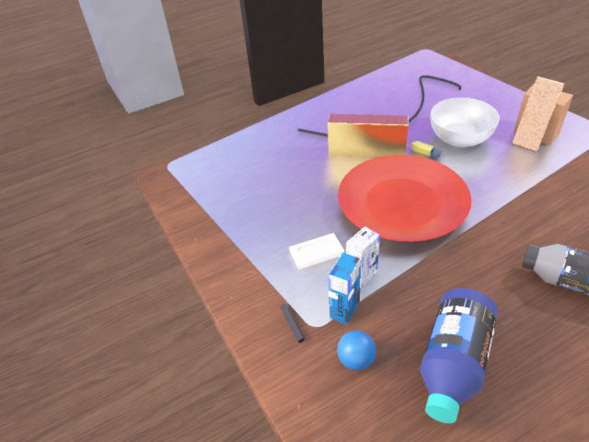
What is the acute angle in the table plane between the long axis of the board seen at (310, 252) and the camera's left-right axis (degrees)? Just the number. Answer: 20
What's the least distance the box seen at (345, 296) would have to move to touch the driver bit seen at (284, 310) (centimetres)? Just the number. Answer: 4
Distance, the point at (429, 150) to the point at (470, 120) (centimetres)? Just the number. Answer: 12
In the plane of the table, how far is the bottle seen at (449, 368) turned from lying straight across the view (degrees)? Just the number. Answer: 65
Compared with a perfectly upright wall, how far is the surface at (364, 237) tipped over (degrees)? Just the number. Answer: 90
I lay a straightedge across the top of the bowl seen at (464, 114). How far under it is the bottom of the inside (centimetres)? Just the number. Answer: 4
